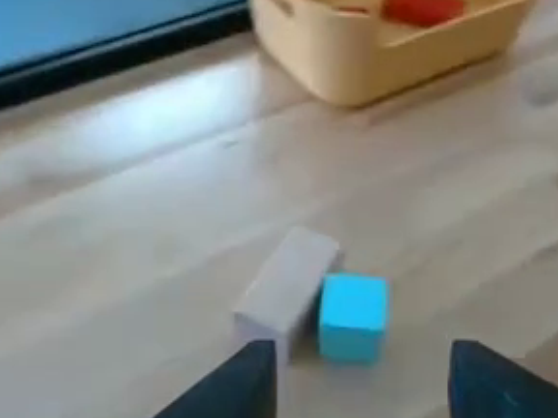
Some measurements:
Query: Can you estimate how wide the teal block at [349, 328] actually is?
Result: approximately 3.0cm
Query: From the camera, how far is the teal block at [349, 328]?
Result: approximately 28.8cm
